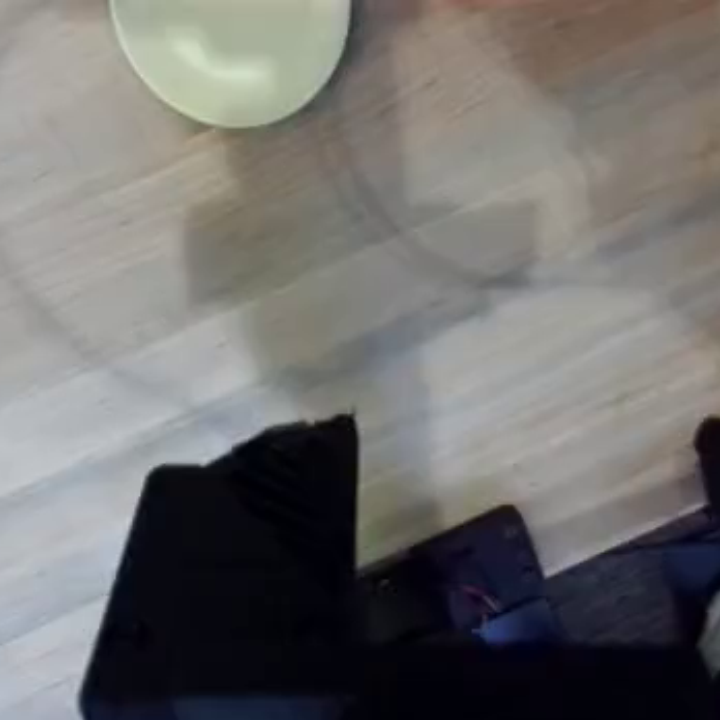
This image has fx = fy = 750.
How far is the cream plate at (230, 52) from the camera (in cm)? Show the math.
Actual size ~ 10.2 cm
Opposite edges: (131, 65), (338, 65)
Size in the image = 338 - 131 = 207 px
Distance = focal length * actual size / size in the image = 750 * 10.2 / 207 = 37.0 cm
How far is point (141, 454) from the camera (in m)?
0.450
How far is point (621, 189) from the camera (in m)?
0.438
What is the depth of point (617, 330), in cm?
47.0
